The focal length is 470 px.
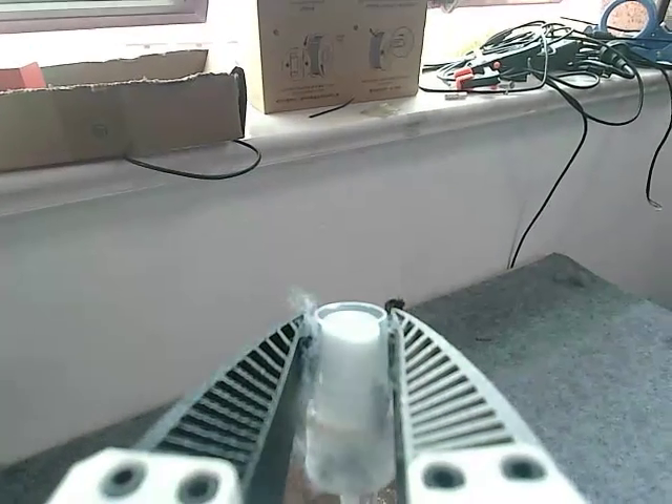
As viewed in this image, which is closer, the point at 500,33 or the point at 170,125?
the point at 170,125

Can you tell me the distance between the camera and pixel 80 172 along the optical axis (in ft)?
1.114

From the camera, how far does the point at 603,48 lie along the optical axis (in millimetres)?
663

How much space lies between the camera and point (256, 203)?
0.458 meters

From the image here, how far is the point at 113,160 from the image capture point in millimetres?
345

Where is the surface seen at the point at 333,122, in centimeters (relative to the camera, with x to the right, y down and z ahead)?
(-0.2, -12.3, 45.4)

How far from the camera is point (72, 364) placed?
421 mm

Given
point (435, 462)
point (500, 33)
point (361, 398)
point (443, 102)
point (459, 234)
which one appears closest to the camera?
point (435, 462)

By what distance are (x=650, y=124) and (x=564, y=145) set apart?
21.3 cm

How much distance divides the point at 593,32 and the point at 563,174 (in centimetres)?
23.1

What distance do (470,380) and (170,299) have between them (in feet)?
1.294

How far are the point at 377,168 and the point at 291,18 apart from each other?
6.74 inches

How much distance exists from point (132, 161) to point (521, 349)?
0.463 m

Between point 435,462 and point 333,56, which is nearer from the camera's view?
point 435,462

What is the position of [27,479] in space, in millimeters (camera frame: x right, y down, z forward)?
(-275, 204, 422)

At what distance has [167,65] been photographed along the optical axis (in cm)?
47.3

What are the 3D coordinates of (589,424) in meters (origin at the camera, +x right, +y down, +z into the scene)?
(0.246, 0.168, 0.461)

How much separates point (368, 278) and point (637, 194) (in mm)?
572

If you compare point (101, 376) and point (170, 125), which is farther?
point (101, 376)

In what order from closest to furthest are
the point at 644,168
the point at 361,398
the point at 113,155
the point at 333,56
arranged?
the point at 361,398 → the point at 113,155 → the point at 333,56 → the point at 644,168

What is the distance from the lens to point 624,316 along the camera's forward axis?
2.008 feet

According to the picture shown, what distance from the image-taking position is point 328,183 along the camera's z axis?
0.492 m

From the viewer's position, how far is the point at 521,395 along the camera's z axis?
49.7cm
